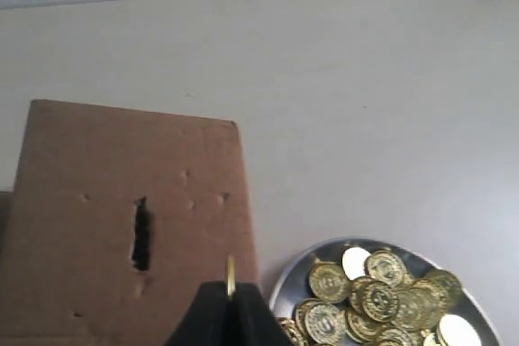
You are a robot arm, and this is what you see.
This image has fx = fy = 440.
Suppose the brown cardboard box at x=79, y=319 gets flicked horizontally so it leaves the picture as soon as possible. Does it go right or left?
left
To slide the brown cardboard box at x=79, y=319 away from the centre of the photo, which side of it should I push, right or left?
right
